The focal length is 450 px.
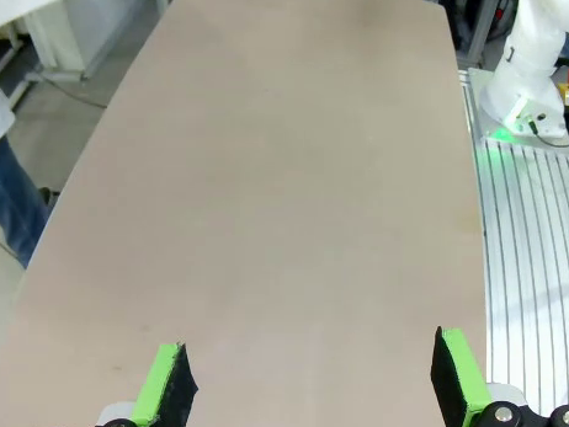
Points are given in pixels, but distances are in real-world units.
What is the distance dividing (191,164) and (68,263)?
224 millimetres

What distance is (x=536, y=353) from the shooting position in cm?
62.3

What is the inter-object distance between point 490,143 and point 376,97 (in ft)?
1.058

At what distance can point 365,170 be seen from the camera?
63.7 centimetres

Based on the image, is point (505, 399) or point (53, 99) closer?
point (505, 399)

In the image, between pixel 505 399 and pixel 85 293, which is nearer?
pixel 505 399

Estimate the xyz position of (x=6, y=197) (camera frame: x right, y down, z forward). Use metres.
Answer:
(-0.678, -0.040, 0.948)

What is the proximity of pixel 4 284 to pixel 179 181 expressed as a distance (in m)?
1.254

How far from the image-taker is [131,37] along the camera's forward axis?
2.290m

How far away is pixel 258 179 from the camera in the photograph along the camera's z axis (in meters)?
0.621

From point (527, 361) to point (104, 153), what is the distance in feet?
2.440

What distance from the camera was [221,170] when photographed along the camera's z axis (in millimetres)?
629

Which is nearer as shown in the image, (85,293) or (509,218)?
(85,293)

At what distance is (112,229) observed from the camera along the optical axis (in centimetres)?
56.8

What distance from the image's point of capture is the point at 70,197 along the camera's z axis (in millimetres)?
596

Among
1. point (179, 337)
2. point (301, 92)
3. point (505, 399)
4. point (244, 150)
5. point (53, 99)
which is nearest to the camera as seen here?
point (505, 399)

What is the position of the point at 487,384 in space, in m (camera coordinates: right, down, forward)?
(0.052, 0.043, 0.100)

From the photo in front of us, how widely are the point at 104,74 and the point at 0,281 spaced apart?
118.8cm

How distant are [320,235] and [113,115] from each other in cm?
39.6

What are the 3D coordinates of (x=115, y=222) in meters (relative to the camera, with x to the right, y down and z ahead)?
(-0.229, 0.012, 0.575)

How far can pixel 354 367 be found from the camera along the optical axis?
0.480m

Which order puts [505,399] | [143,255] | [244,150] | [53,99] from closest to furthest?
1. [505,399]
2. [143,255]
3. [244,150]
4. [53,99]

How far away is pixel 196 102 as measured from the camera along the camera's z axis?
27.77 inches
